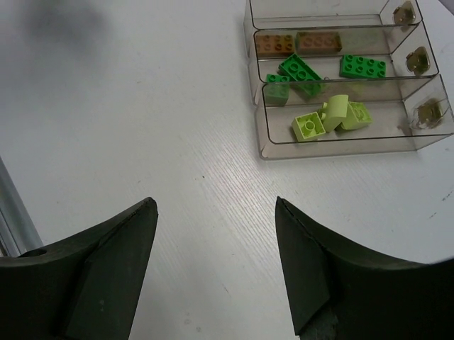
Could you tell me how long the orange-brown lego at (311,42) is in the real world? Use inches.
2.5 inches
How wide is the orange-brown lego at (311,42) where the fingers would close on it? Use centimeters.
2.9 centimeters
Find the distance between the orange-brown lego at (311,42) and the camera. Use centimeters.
40.0 centimeters
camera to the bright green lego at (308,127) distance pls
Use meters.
0.375 meters
